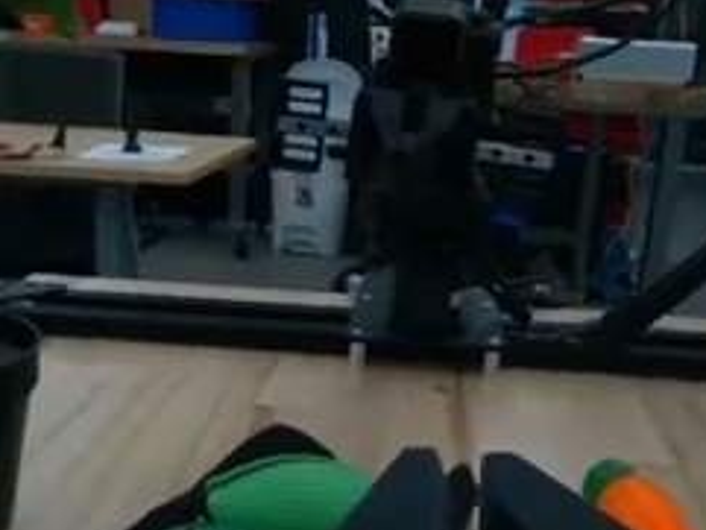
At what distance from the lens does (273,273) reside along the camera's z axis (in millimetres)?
3971

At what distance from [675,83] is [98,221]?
1.54m

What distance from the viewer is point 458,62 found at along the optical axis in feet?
1.94

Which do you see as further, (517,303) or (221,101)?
(221,101)

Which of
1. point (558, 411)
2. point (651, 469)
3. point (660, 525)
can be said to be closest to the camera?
point (660, 525)

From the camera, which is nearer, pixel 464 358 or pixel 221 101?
pixel 464 358

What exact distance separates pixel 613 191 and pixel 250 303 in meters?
2.83

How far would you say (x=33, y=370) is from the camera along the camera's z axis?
48.0 centimetres

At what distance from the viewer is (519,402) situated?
2.284 ft

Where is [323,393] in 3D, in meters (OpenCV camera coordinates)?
(-0.021, 0.095, 0.691)

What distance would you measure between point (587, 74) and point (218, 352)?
1859 mm

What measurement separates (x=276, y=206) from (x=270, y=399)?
3702mm

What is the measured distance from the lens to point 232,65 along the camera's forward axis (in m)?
4.67

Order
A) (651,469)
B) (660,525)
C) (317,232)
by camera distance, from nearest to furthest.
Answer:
(660,525) < (651,469) < (317,232)

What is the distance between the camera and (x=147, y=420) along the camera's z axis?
0.63m

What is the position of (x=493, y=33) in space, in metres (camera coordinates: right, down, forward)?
(0.086, -0.141, 0.592)

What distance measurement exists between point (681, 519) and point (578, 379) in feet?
0.96

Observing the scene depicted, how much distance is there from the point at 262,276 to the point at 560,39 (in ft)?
5.80

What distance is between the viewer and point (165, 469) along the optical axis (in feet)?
1.84

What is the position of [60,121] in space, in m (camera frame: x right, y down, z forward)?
(-0.960, -0.465, 3.182)

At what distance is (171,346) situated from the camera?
777 mm

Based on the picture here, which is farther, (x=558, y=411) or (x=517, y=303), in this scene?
(x=517, y=303)

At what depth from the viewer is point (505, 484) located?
0.09 m
